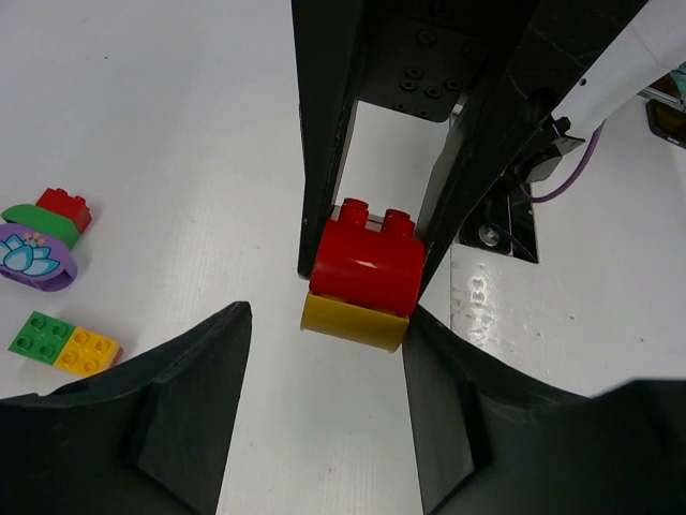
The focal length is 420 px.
Q1. Which direction, right or left, would the red lego located at [56, 201] travel in this view if relocated farther from the gripper on the same side?
Options: right | left
A1. left

Q2. If rows were numbered upward starting from the bottom edge, which of the red lego located at [56, 201] or the joined orange-yellow studded plastic brick located at [332, 317] would be in a higher-numbered row?
Options: the red lego | the joined orange-yellow studded plastic brick
A2. the red lego

Q3. Which would survive longer if the image were gradually cropped from the right: the joined orange-yellow studded plastic brick located at [332, 317] or the yellow brick located at [89, 353]?
Options: the joined orange-yellow studded plastic brick | the yellow brick
A3. the yellow brick

Q4. If this image were a map with north pointing up, which of the yellow brick located at [89, 353] or the red lego located at [56, 201] would lie further north?
Options: the red lego | the yellow brick
A4. the red lego

Q5. From the camera's perspective, should a hand pushing the red lego located at [56, 201] sideways toward the gripper start on its right or left side?
Options: right | left
A5. left

Q6. If a robot used the joined orange-yellow studded plastic brick located at [332, 317]'s position as its estimate of where the green brick located at [44, 335] is, which way would that estimate be off in the image, right or left?
Options: right | left
A6. right

